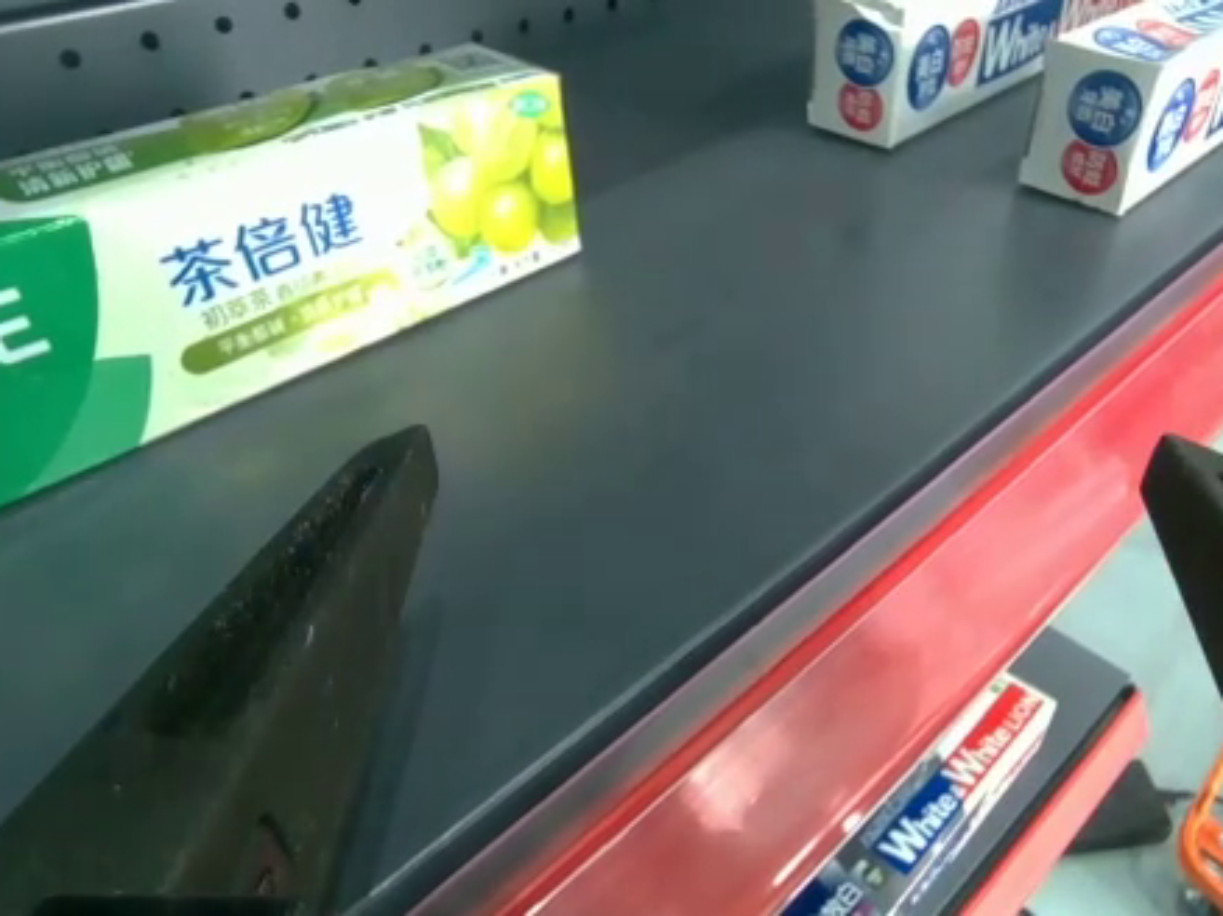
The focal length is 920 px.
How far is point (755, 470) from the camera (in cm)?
20.1
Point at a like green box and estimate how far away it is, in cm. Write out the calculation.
Position in the image: (188, 266)
Opposite edges: (108, 135), (227, 406)
Size in pixels = sqrt((227 - 108)^2 + (406 - 135)^2) = 296 px
Actual size: about 6.2 cm
Depth = focal length * actual size / size in pixels = 920 * 6.2 / 296 = 19.3 cm
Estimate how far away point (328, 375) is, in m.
0.22
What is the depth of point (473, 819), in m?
0.14
